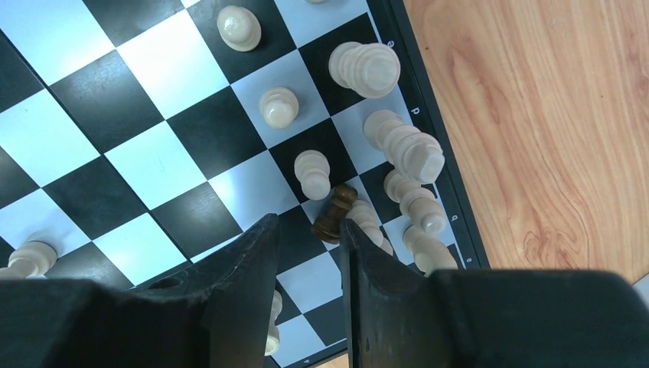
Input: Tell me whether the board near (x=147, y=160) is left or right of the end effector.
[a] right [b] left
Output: b
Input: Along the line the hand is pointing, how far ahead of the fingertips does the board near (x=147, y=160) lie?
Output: 1.8 centimeters
